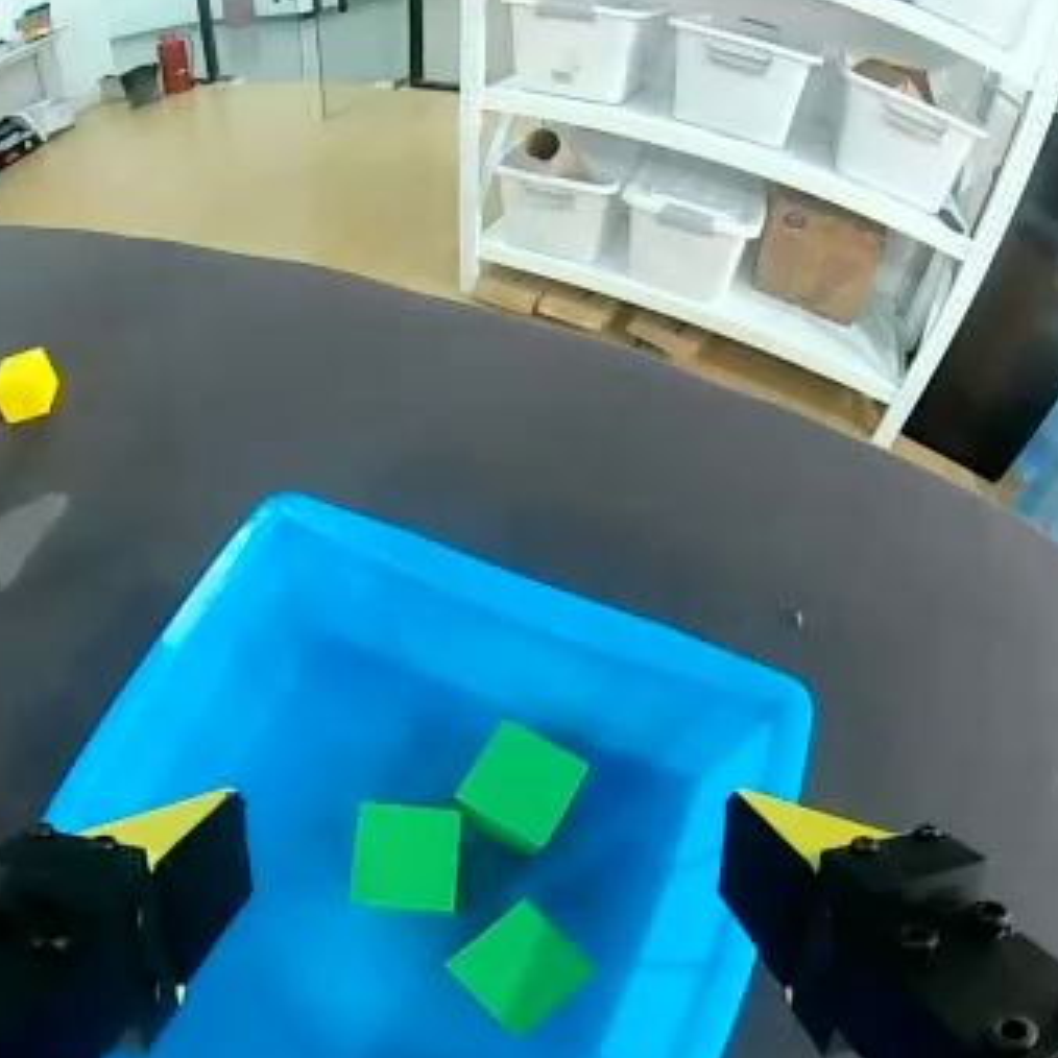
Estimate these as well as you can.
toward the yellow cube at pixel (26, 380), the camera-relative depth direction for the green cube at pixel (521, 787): farther
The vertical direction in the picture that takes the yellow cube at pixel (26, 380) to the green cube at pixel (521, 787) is down.
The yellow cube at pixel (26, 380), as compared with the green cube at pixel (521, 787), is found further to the left in the image.
